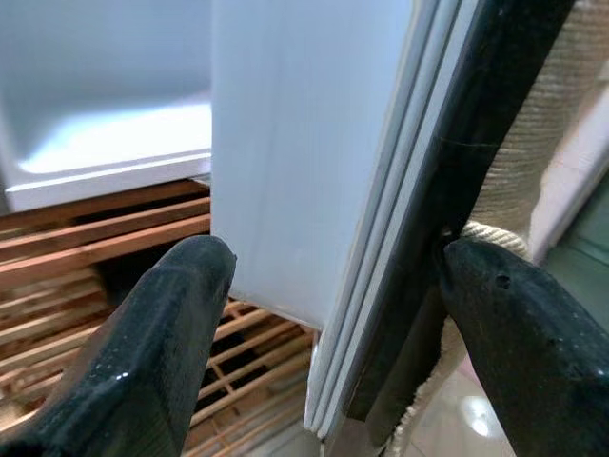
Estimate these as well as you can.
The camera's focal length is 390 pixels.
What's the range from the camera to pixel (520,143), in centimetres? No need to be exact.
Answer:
8 centimetres
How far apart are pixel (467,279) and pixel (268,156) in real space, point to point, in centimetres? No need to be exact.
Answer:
8 centimetres
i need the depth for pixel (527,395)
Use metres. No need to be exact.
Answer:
0.07 metres
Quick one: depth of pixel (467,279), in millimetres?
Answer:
86 millimetres
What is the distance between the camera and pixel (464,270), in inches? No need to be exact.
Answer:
3 inches
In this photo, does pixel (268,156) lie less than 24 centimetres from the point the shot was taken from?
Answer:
yep
